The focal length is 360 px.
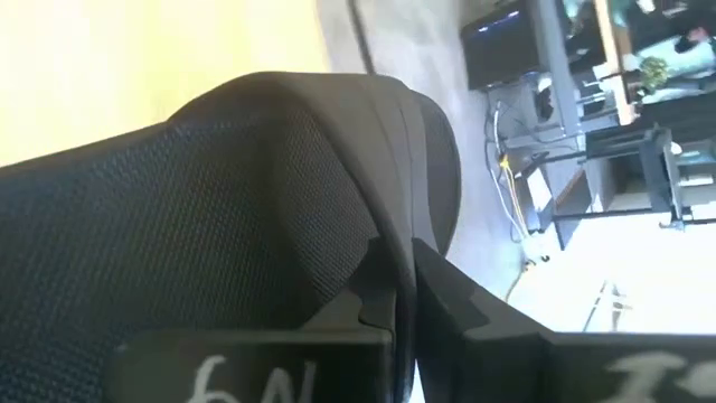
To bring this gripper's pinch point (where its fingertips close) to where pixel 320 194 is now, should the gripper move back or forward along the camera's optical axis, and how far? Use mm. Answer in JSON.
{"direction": "forward", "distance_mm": 22}

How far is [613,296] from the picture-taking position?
3733 millimetres

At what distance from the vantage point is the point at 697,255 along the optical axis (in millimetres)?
3386

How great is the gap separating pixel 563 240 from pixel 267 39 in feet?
12.701

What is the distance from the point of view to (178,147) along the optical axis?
0.106m

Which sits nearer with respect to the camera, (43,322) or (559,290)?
(43,322)

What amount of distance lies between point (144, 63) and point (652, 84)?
3102 millimetres

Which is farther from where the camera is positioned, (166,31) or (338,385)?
(166,31)

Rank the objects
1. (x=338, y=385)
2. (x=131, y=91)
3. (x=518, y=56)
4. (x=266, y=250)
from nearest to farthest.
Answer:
(x=338, y=385)
(x=266, y=250)
(x=131, y=91)
(x=518, y=56)

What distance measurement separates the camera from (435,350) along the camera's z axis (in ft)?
0.225

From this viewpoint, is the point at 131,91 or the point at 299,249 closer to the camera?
the point at 299,249

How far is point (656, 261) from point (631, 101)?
78.84 inches

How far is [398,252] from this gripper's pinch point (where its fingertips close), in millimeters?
27

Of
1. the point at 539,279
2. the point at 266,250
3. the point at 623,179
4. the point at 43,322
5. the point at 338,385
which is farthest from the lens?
the point at 623,179

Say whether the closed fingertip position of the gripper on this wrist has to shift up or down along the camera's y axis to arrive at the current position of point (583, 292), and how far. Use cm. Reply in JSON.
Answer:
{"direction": "down", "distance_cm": 94.6}

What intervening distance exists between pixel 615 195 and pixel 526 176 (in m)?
1.566

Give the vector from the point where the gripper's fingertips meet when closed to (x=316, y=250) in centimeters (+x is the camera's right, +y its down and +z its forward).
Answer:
(-2.5, 0.0, 2.0)

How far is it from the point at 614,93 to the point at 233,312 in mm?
2894

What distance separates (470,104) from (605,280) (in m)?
2.615

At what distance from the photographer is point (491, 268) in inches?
104.13

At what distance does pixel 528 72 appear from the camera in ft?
7.829

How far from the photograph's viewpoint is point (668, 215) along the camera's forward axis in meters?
2.469

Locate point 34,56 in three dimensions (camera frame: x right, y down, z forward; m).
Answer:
(-0.135, -0.060, 0.152)

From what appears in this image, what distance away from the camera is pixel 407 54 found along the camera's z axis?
2149mm

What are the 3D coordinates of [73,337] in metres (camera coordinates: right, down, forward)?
(-0.069, 0.034, 0.088)

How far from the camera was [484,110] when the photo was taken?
2.798 metres

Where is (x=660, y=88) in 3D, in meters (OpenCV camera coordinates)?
(2.021, -0.731, 2.396)
